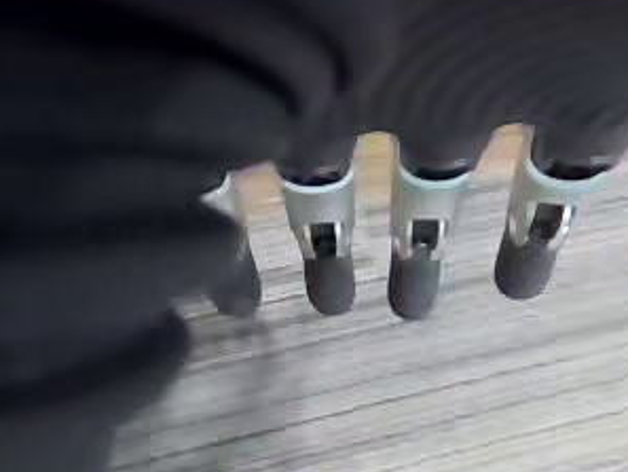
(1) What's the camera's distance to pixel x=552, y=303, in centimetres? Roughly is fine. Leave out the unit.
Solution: 61
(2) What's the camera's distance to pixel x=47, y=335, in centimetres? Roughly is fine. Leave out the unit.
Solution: 6
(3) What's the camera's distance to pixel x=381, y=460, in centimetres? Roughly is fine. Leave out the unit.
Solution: 58
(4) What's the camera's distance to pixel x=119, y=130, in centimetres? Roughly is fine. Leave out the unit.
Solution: 6
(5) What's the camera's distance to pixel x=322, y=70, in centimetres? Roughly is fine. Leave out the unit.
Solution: 8
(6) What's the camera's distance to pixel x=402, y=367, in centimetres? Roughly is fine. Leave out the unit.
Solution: 60
